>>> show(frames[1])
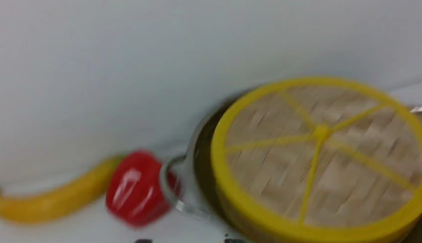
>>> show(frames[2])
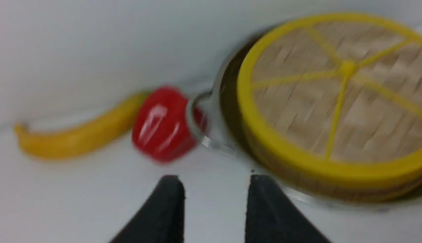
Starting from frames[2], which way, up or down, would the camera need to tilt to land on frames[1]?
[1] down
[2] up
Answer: [2]
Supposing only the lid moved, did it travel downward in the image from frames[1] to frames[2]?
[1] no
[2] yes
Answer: [1]
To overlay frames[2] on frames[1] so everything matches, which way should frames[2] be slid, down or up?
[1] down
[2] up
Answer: [1]
